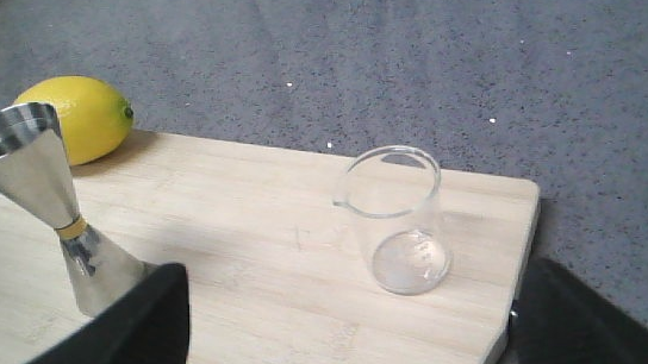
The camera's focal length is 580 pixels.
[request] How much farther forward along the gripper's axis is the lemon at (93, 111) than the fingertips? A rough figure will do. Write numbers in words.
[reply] Twenty-nine centimetres
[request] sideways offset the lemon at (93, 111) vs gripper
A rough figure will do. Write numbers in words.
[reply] Eighteen centimetres left
